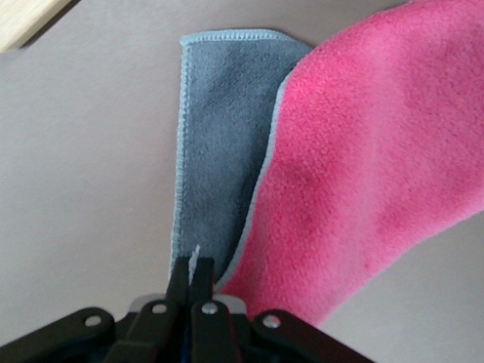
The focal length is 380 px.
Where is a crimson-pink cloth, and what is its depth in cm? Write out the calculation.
Location: (401, 122)
Endpoints: (309, 55), (433, 235)
Apparent size = sqrt((433 - 309)^2 + (235 - 55)^2) = 219 px
Real size: about 10.6 cm
Depth = focal length * real size / apparent size = 380 * 10.6 / 219 = 18.4 cm
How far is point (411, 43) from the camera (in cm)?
16.7
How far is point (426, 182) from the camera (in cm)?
17.7
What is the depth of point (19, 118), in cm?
24.3
